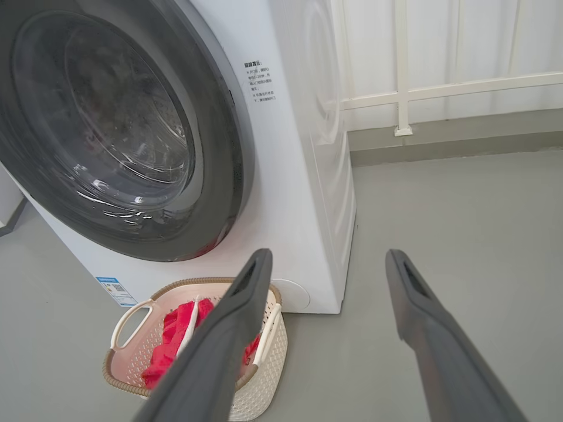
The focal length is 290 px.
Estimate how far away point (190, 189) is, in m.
0.459
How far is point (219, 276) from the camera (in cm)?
61.8
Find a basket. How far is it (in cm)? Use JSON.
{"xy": [128, 356], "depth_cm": 53.5}
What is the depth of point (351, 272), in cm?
76.4
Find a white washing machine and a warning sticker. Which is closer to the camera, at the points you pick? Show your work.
White washing machine: at (151, 106), depth ≈ 45.1 cm
Warning sticker: at (109, 283), depth ≈ 71.9 cm
Compare the depths: 45.1 < 71.9
Closer: white washing machine
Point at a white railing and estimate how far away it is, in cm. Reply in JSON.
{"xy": [440, 89], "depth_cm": 117.9}
